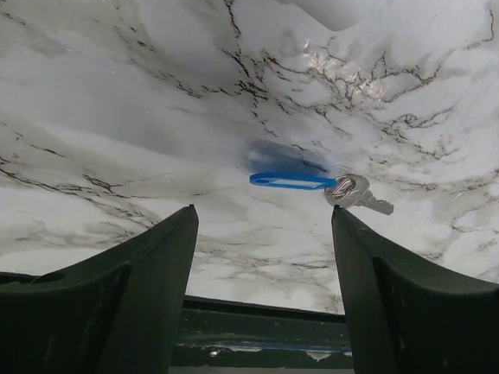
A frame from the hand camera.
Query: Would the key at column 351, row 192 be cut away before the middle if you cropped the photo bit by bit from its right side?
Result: Yes.
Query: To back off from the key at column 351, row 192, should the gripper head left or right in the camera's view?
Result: Left.
